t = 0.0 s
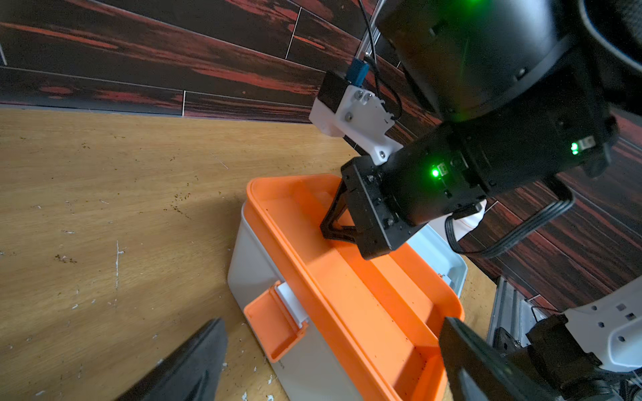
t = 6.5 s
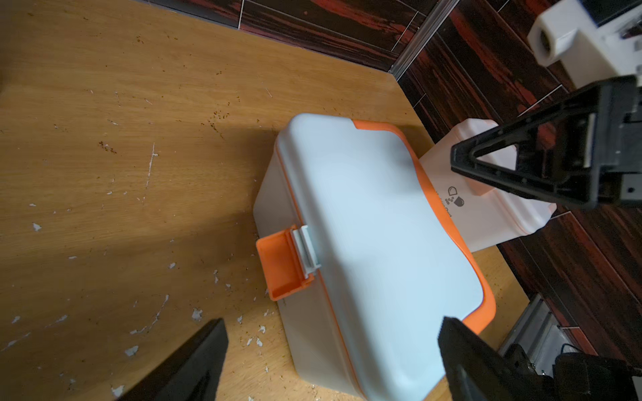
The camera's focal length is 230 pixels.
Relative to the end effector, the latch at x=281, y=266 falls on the left.
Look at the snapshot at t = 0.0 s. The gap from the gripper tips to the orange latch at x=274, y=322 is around 100 millimeters.
